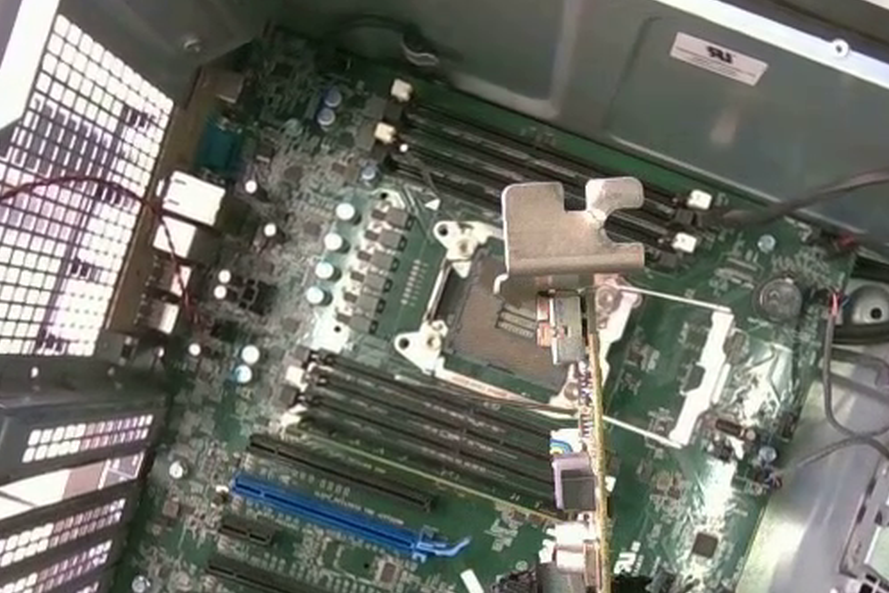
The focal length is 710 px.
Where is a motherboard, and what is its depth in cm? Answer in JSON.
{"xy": [350, 488], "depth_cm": 33.2}
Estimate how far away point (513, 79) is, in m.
0.302
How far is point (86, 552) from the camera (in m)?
0.301
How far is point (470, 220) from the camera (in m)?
0.330
